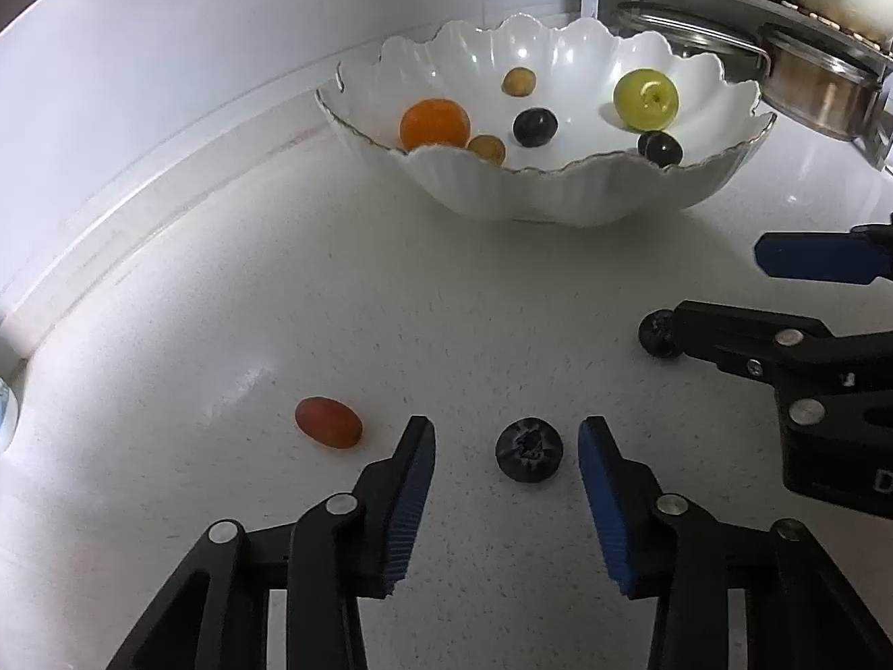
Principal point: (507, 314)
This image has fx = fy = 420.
With axes x right, y down, z forward, give the vector in cm that goes from the camera to the blueberry.
0.7, 4.1, 13.0
